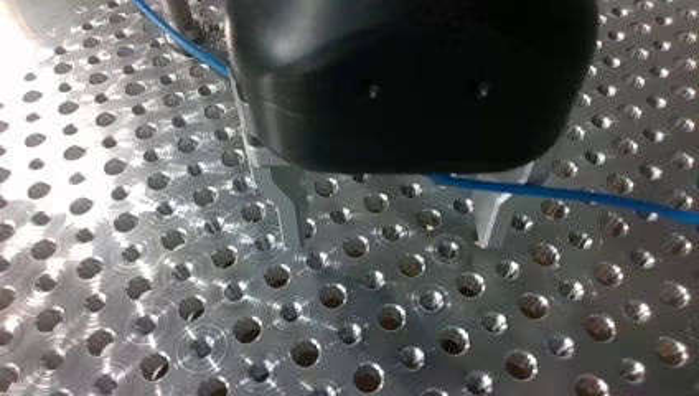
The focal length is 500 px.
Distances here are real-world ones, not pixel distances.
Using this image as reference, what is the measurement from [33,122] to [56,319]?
96 millimetres

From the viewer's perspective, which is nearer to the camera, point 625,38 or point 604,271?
point 604,271

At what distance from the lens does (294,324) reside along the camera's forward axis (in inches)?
6.17

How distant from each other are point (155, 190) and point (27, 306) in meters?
0.06

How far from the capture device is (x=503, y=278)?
0.539 ft

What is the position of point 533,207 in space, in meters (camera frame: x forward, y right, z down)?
(0.180, 0.064, -0.002)

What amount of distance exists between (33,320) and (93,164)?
0.213 ft

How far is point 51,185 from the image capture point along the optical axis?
191 millimetres

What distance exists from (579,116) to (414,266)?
0.10m

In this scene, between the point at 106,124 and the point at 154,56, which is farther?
the point at 154,56

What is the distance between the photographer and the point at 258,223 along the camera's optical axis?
17.9cm

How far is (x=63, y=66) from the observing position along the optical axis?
0.23 meters

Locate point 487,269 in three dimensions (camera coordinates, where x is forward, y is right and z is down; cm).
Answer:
(16.6, 4.4, 1.9)

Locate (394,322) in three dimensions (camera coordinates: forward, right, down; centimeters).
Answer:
(16.0, 1.3, 3.5)

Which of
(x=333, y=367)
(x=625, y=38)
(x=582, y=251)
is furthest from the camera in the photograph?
(x=625, y=38)

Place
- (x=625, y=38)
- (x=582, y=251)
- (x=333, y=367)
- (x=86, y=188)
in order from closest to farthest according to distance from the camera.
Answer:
1. (x=333, y=367)
2. (x=582, y=251)
3. (x=86, y=188)
4. (x=625, y=38)

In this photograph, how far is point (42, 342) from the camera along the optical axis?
15.5cm

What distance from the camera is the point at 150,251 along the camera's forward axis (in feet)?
0.57

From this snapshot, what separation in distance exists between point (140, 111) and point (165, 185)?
0.04 metres

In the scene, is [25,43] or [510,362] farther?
[25,43]

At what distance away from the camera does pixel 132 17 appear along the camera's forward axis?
252mm

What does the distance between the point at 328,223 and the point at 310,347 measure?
0.04 meters

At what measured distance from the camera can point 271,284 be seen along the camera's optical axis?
0.556 feet
